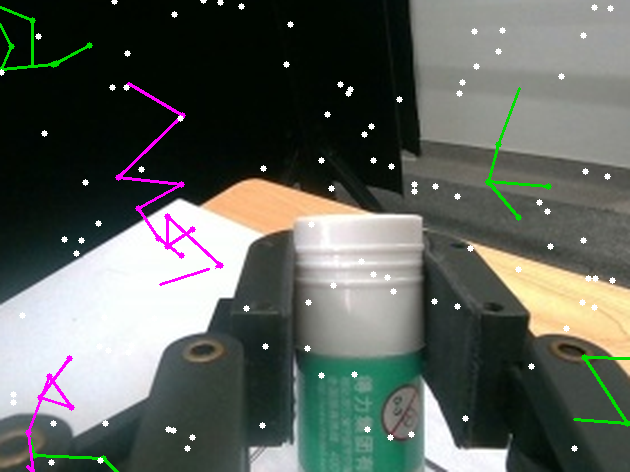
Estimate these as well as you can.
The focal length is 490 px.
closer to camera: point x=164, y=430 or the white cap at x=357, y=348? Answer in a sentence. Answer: In the comparison between point x=164, y=430 and the white cap at x=357, y=348, the closer to the camera is point x=164, y=430.
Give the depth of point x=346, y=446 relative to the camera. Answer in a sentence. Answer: The depth of point x=346, y=446 is 8.8 centimeters.
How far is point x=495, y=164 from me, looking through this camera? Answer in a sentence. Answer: From where the picture was taken, point x=495, y=164 is about 170.7 centimeters away.
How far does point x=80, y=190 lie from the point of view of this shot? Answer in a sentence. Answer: The image puts point x=80, y=190 at a depth of 91.6 centimeters.
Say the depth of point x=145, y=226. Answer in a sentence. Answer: Measured from the camera, point x=145, y=226 is 51.9 centimeters away.
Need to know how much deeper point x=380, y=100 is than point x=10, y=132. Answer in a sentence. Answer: Compared with point x=10, y=132, point x=380, y=100 is farther from the lens by 57.8 centimeters.
